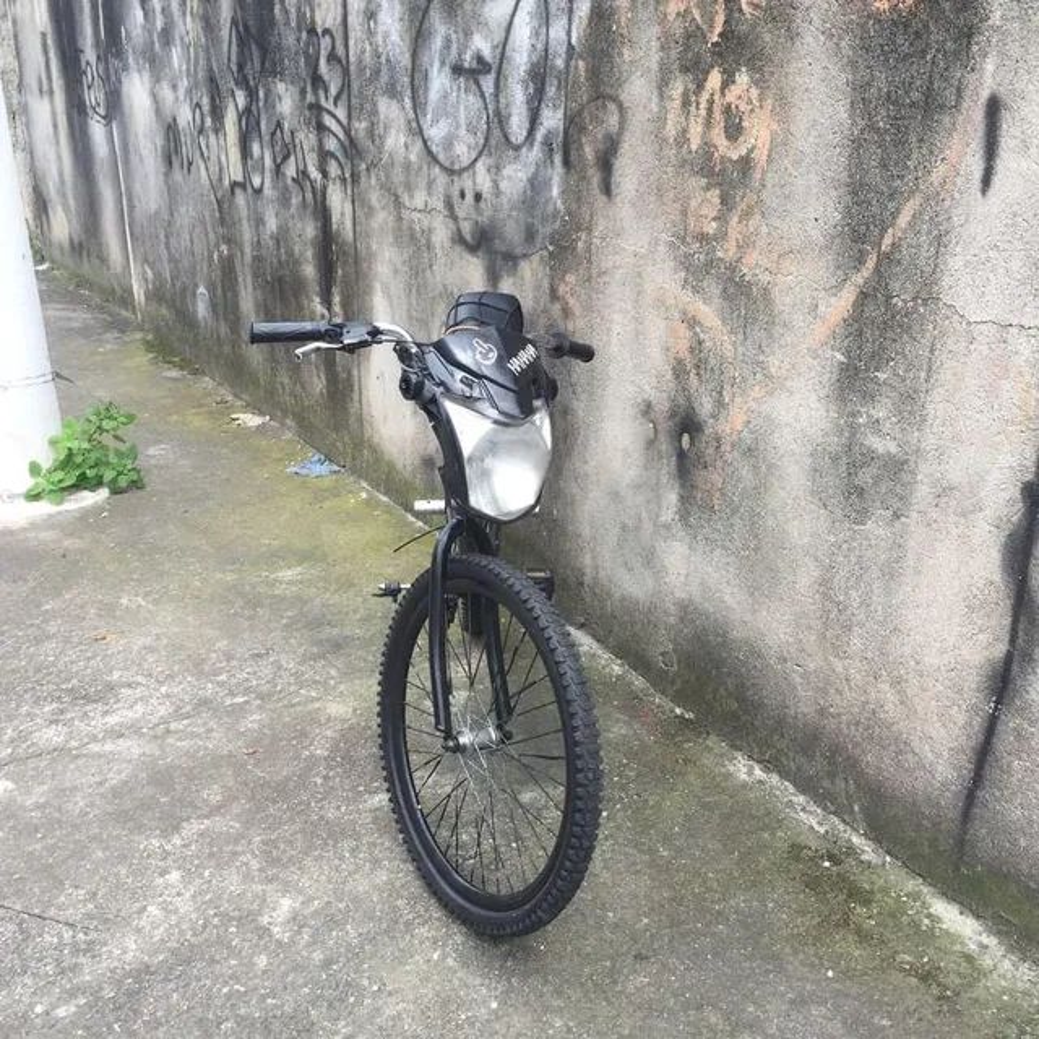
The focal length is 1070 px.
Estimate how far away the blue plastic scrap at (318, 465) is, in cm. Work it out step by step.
Endpoints: (288, 471), (341, 468)
Physical size ≈ 25.4 cm
Size in the image = √((341 − 288)² + (471 − 468)²) = 53 px
Depth = focal length × physical size / size in the image = 1070 × 25.4 / 53 = 512.8 cm
